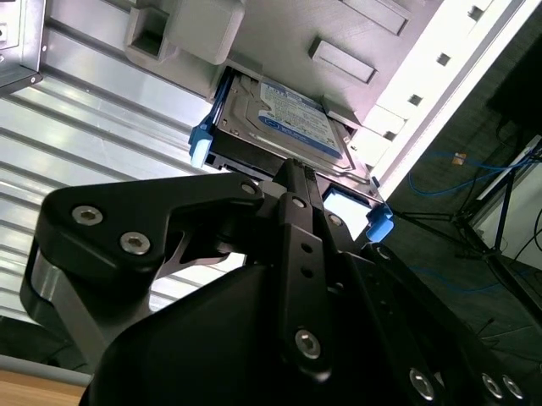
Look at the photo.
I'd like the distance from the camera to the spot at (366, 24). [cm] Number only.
26.9

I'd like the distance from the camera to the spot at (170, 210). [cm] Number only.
8.7

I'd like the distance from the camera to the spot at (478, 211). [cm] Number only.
127.8

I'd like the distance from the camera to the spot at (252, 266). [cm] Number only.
8.9

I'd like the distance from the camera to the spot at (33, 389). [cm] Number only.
79.9

